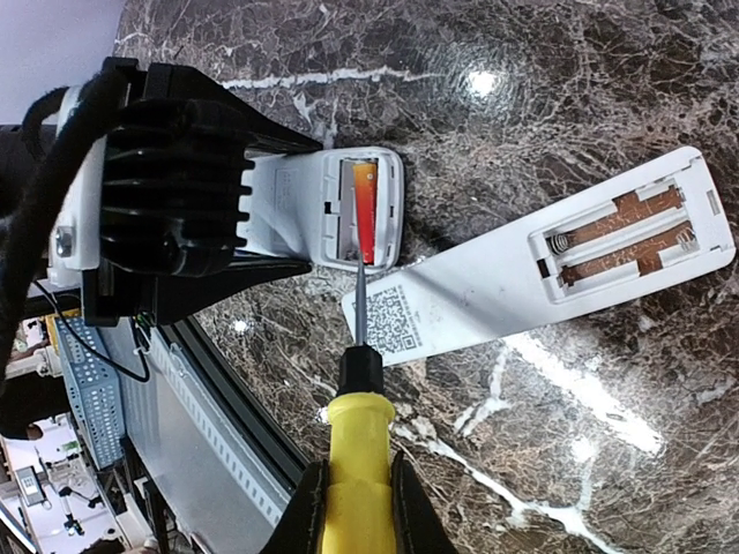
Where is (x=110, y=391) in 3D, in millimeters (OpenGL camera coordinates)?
(-440, -202, -586)

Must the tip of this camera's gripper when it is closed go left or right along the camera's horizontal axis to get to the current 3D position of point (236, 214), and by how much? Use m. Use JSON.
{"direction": "left", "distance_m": 0.024}

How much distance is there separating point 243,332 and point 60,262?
8.15 inches

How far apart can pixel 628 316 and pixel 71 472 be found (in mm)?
3544

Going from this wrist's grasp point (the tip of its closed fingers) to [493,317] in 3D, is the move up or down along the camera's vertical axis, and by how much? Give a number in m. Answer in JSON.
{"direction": "up", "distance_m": 0.038}

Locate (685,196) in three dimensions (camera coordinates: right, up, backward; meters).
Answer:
(0.091, 0.022, -0.082)

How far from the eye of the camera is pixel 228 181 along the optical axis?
70 mm

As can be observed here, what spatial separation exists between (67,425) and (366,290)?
137.54 inches

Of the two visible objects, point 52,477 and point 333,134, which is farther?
point 52,477

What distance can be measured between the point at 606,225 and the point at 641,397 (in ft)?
0.21

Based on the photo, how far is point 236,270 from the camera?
15.5 cm

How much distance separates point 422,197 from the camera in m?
0.16

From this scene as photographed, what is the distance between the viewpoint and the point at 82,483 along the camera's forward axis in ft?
7.59

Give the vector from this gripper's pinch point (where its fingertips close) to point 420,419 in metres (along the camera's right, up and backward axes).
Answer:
(0.030, -0.017, -0.088)

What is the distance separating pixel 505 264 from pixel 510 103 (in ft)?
0.20

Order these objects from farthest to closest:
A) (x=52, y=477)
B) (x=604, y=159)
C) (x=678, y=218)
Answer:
(x=52, y=477), (x=604, y=159), (x=678, y=218)

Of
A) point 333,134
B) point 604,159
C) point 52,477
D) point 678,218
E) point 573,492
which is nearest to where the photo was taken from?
point 678,218

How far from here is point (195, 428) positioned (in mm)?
374

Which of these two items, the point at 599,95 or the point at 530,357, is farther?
the point at 530,357

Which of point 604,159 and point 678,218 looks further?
point 604,159

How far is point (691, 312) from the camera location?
0.10 metres

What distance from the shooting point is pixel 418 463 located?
187 millimetres

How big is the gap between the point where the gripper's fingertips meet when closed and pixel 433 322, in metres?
0.07

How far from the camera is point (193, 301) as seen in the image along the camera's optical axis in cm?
14.4

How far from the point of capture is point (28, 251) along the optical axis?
0.04 m

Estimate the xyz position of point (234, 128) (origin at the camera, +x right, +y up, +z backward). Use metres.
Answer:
(-0.023, 0.028, -0.068)

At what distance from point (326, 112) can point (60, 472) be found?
11.462ft
